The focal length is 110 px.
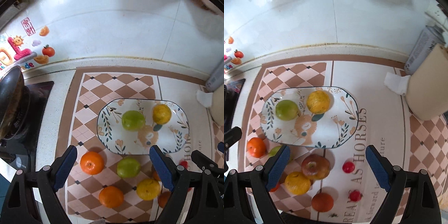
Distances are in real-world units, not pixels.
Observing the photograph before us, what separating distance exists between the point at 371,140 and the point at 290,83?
12.03 inches

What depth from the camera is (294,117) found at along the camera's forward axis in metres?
0.26

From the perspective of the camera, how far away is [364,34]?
0.876 feet

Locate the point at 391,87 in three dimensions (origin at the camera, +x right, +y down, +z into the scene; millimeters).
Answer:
(174, -77, 294)

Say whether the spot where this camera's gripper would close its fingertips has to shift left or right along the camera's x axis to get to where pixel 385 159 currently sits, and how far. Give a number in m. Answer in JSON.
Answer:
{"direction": "right", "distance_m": 0.053}

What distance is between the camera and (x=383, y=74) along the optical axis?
0.32 metres

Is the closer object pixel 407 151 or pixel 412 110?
pixel 407 151

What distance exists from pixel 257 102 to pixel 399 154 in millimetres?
491

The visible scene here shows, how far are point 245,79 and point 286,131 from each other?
14.96 inches

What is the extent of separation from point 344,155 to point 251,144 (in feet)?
0.86

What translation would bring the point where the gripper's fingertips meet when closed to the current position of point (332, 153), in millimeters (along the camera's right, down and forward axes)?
(2, 61, 124)

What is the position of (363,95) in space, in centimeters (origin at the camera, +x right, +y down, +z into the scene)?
(7.8, -4.6, 29.6)

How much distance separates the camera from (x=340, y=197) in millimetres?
211

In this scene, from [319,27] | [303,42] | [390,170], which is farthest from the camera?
[303,42]

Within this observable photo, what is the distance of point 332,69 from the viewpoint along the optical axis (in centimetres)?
33.0

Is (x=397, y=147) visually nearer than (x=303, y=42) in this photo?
Yes

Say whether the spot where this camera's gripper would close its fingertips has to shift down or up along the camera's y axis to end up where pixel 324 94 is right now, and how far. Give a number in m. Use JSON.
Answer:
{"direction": "up", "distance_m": 0.083}

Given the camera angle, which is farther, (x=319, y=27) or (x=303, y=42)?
(x=303, y=42)

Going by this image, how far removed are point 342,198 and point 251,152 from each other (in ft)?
0.92

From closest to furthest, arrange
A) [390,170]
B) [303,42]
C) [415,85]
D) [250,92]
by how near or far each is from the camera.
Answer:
[390,170], [415,85], [303,42], [250,92]

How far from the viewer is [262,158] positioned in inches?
9.76

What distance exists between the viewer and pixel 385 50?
307 millimetres

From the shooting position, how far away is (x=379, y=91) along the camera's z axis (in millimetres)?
299

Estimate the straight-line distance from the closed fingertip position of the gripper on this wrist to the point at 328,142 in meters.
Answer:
0.12

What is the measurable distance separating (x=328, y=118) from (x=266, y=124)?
184mm

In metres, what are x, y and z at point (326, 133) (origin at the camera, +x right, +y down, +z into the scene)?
(-0.023, 0.054, 0.258)

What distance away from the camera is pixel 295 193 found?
17.5 cm
